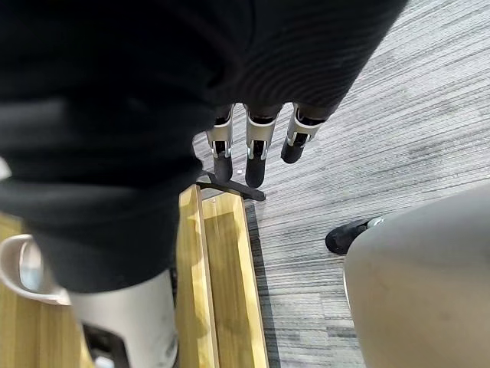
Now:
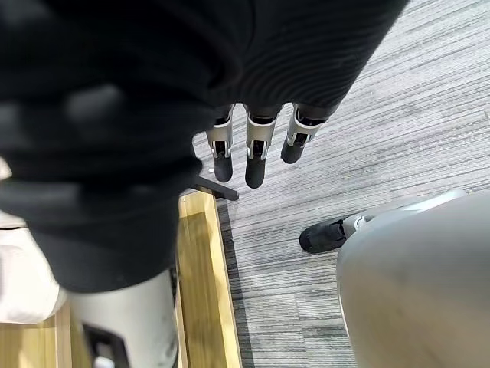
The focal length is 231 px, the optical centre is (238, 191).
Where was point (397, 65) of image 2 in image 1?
[431, 62]
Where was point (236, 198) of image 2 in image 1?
[263, 199]
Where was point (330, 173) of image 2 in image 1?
[358, 174]
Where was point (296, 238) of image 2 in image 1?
[322, 239]
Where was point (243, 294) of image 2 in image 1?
[269, 291]
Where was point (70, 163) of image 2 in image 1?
on the gripper
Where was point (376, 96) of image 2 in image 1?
[408, 94]
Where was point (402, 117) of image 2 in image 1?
[436, 116]
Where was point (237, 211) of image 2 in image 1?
[264, 212]
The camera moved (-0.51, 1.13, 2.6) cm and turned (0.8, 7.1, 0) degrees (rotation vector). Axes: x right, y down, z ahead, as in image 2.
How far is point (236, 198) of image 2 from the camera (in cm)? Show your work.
Same point in image 1: (263, 199)
Lens distortion: small
Corrected for the turn = (263, 199) rotated by (-0.8, -7.1, 0) degrees = (234, 202)
Disparity in y = 202 − 198 = 4 px, too small to triangulate
Estimated depth ≈ 63.8 cm
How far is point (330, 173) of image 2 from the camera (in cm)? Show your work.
Same point in image 1: (358, 174)
Lens distortion: small
Corrected for the turn = (358, 174) rotated by (-0.8, -7.1, 0) degrees = (324, 178)
Disparity in x = 324 − 330 = -6 px, too small to triangulate
Estimated depth ≈ 53.6 cm
